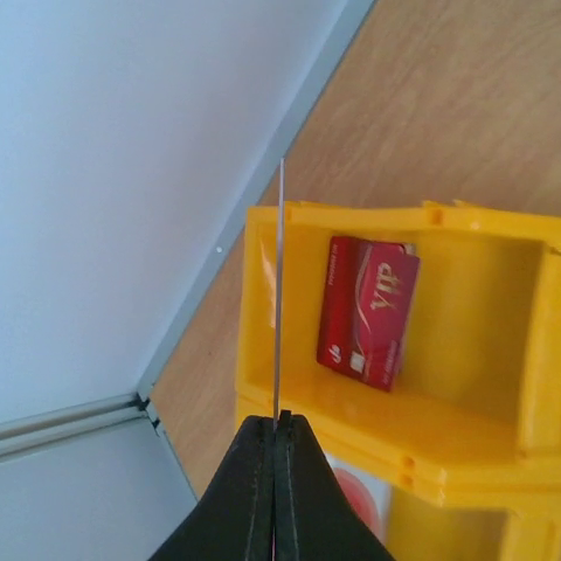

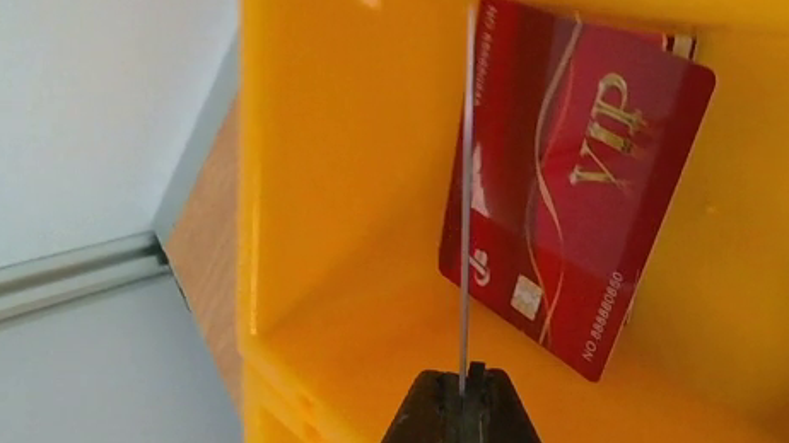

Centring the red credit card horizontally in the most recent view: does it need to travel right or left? Left
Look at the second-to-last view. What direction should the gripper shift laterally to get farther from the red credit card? Left
